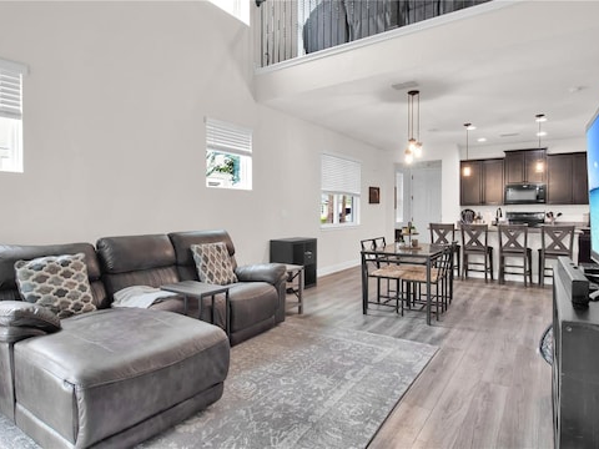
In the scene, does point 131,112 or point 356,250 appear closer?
point 131,112

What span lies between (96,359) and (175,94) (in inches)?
127

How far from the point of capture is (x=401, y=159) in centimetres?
944

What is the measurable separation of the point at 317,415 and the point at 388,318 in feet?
7.07

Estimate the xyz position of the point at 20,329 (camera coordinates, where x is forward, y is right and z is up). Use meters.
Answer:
(1.94, -1.48, -0.56)

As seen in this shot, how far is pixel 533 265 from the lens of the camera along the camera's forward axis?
20.2 feet

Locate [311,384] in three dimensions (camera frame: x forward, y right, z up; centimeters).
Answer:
(253, 7, -105)

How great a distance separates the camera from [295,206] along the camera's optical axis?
6.14 metres

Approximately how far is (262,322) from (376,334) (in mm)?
1051

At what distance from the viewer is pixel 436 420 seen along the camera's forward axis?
2155mm

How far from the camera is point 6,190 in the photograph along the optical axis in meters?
2.81

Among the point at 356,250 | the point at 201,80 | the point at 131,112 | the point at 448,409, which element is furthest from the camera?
the point at 356,250

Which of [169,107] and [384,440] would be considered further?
[169,107]

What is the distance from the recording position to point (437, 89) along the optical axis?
4.84 metres

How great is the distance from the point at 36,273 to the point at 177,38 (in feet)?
9.81

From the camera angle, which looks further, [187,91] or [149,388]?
[187,91]

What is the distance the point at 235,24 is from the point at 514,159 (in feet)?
21.4

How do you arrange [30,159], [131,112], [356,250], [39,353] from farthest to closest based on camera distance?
1. [356,250]
2. [131,112]
3. [30,159]
4. [39,353]

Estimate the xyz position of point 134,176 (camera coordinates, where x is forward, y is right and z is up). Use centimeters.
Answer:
(375, -167, 48)

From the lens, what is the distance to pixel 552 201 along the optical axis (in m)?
8.14

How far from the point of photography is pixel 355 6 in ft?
16.1

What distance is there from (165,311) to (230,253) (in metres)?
1.54

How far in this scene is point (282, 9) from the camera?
18.6 feet
